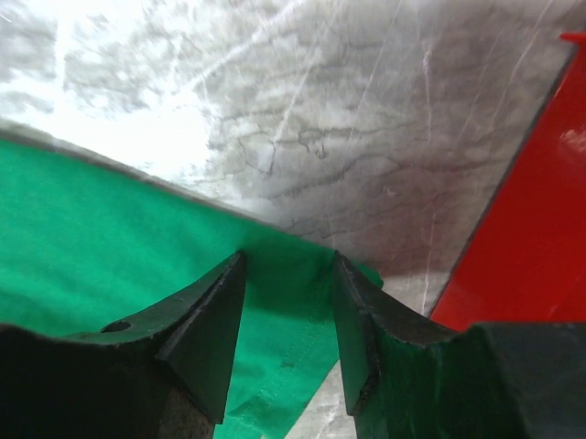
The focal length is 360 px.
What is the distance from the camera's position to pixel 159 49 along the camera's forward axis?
116 mm

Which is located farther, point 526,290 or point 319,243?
point 319,243

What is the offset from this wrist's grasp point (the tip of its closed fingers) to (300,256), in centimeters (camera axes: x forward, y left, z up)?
(0.5, -0.5, 0.2)

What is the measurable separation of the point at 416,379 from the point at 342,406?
184 millimetres

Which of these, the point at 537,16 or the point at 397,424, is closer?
the point at 397,424

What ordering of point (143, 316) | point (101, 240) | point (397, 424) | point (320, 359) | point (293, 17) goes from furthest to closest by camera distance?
point (320, 359) > point (101, 240) > point (293, 17) > point (143, 316) > point (397, 424)

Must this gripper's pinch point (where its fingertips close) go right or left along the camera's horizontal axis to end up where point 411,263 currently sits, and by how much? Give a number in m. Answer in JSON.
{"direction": "right", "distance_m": 0.056}

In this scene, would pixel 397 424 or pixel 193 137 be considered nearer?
pixel 397 424

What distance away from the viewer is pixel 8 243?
142mm

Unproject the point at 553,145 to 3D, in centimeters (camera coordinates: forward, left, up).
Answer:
(11.8, -8.4, 2.4)

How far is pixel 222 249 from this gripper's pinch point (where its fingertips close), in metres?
0.03

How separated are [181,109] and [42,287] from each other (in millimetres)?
101

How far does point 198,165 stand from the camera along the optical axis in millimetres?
135

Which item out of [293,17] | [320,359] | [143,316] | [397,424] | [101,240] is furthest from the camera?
[320,359]

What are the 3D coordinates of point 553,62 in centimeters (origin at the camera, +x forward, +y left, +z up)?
(12.5, -8.9, 5.4)

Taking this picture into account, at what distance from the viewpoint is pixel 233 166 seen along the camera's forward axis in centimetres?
13.6

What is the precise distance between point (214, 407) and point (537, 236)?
0.348 ft

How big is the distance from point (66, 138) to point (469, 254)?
0.544 feet

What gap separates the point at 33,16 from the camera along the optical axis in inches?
4.32

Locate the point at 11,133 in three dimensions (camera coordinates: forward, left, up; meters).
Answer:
(0.126, 0.102, 0.030)

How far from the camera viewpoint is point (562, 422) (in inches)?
1.13

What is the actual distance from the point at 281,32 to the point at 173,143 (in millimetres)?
54

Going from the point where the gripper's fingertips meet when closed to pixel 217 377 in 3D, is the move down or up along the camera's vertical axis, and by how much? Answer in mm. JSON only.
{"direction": "down", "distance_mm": 27}

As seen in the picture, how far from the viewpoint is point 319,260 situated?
156 mm

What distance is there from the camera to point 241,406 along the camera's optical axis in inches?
7.50

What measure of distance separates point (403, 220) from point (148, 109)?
0.11 meters

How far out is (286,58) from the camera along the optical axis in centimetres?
12.0
